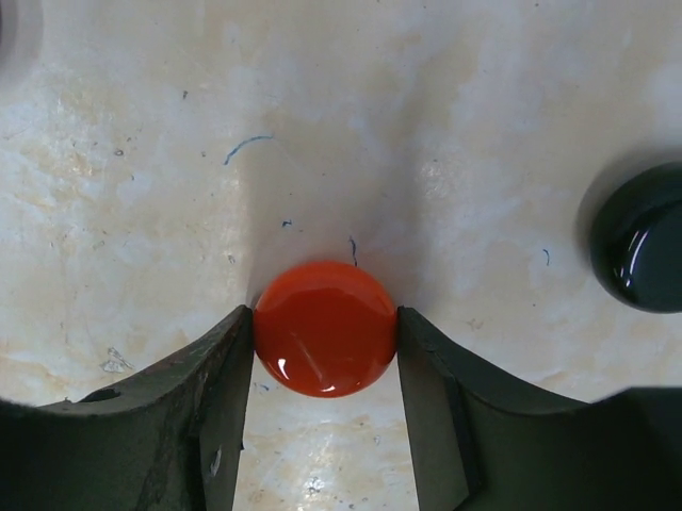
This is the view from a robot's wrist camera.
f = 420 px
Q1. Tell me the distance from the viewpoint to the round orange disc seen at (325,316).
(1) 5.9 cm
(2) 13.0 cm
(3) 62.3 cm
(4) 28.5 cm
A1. 2

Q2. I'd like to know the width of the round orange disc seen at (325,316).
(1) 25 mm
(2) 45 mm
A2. 2

